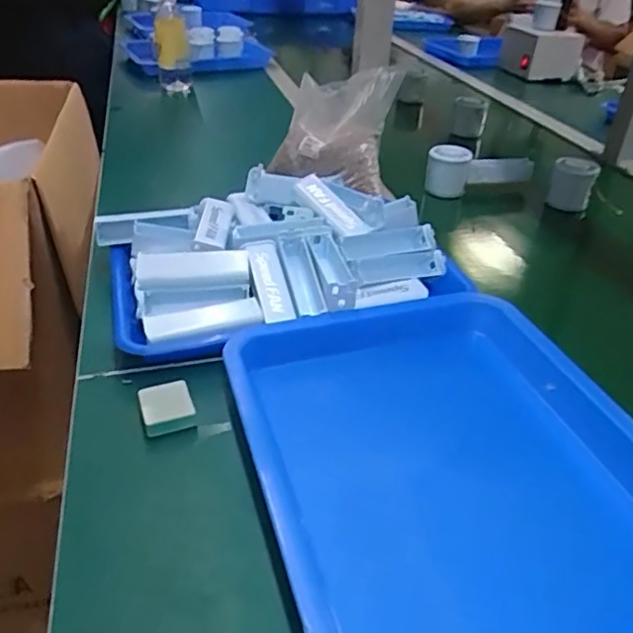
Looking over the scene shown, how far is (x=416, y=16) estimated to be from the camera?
2029 mm

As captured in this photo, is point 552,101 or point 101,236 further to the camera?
point 552,101

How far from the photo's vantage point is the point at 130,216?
2.018 feet

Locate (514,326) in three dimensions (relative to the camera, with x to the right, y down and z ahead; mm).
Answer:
(170, 9, 513)

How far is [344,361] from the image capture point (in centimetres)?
52.4

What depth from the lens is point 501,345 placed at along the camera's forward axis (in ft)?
1.686

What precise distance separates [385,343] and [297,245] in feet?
0.442

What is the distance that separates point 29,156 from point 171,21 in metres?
0.641

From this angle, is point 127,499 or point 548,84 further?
point 548,84

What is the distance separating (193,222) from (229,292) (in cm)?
13.8

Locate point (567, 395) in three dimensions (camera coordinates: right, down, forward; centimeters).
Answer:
(19.6, 6.1, 46.7)

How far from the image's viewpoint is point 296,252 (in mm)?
587

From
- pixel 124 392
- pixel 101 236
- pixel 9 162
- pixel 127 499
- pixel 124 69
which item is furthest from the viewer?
pixel 124 69

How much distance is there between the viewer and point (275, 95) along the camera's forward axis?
1318 millimetres

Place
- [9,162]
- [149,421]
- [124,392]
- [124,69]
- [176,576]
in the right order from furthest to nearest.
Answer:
[124,69] > [9,162] > [124,392] > [149,421] > [176,576]

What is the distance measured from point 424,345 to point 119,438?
266mm

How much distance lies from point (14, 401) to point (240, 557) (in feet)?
1.646

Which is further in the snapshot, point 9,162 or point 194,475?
point 9,162

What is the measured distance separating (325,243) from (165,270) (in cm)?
15.6

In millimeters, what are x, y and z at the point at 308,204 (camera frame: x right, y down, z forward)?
(-9, -118, 629)

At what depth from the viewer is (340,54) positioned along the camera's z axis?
2.069 meters

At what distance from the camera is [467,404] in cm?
51.4

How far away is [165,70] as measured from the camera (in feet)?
4.216
